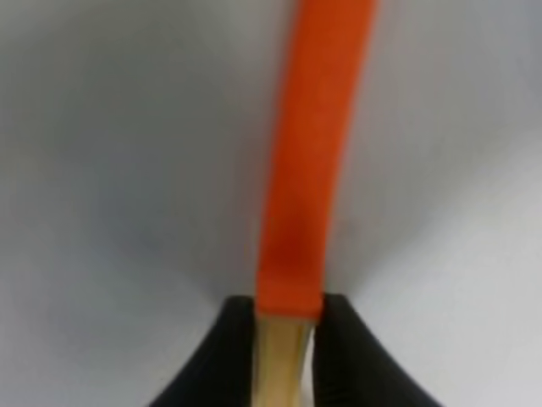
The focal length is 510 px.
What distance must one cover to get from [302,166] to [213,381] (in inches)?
1.82

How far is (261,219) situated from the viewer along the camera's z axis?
0.114 meters

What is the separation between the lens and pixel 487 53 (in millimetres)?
103

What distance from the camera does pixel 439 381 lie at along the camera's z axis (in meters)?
0.131

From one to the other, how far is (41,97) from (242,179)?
0.043m

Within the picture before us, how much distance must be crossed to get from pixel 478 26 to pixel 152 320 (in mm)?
94

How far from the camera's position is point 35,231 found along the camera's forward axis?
0.113 meters

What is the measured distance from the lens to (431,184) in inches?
4.44

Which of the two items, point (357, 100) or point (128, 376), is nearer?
point (357, 100)

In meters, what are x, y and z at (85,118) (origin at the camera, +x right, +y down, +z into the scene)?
(-0.038, -0.017, 0.104)

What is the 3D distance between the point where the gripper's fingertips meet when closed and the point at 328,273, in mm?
17

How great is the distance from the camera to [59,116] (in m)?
0.104

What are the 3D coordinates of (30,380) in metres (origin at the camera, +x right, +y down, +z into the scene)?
(-0.059, 0.043, 0.126)

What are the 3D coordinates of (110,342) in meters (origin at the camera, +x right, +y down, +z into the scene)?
(-0.038, 0.033, 0.123)

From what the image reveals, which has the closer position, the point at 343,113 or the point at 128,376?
the point at 343,113

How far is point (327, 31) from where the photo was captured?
0.099 meters

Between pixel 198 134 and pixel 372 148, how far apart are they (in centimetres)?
3.7

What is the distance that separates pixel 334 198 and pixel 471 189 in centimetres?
3.0

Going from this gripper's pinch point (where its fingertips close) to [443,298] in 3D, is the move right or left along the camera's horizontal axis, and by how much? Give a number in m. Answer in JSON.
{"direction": "right", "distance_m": 0.038}

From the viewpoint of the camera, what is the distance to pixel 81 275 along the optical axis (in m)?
0.117

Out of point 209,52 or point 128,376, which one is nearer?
point 209,52

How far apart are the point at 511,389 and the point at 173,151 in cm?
10.2

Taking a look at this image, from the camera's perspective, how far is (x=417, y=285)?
121 mm

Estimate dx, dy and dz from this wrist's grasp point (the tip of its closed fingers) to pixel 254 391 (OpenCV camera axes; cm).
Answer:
(-0.7, 1.4, 0.2)
